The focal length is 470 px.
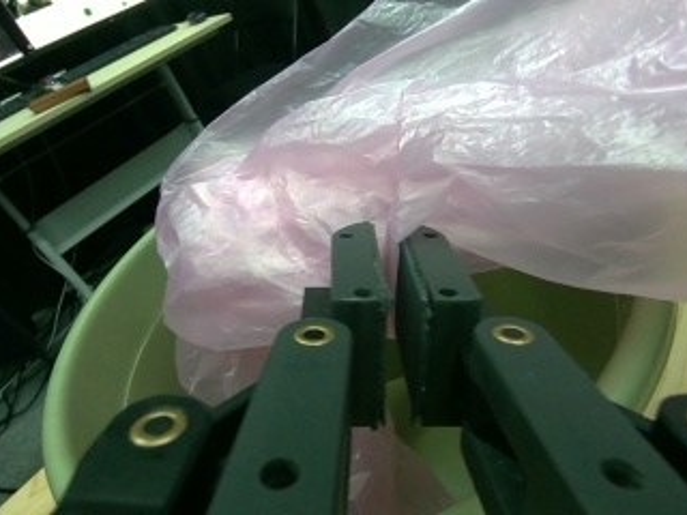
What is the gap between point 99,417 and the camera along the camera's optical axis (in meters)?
0.17

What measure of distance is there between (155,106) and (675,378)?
2.00 m

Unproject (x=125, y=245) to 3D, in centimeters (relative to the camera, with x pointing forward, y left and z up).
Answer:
(203.3, 94.8, 5.2)

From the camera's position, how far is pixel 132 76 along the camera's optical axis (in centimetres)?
138.2

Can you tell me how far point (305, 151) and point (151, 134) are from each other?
2.01 meters

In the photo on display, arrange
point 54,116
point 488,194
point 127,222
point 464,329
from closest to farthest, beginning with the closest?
point 464,329 < point 488,194 < point 54,116 < point 127,222

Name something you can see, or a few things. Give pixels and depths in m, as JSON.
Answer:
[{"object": "bag", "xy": [537, 138], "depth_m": 0.107}, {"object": "bin", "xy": [108, 363], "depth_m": 0.192}, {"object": "keyboard", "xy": [106, 61], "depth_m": 1.493}]

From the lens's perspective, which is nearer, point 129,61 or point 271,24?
point 129,61

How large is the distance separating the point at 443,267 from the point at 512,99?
56mm

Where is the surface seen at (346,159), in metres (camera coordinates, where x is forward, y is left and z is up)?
(0.126, -0.001, 0.026)

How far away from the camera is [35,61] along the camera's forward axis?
1.54 metres

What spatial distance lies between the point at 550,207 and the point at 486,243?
1.6cm

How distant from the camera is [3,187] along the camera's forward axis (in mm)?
1585

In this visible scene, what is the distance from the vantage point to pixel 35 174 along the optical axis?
65.66 inches

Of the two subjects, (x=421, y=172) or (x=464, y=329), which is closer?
(x=464, y=329)

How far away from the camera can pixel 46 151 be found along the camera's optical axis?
1673 mm

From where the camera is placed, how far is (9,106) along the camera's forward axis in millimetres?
1380

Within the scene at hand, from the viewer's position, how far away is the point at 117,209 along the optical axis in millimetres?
1823
